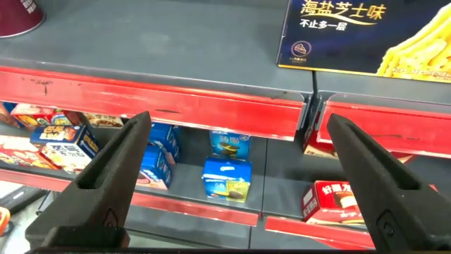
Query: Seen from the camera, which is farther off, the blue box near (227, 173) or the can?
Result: the blue box
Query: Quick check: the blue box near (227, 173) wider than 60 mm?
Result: yes
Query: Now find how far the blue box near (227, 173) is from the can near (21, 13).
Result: 391 mm
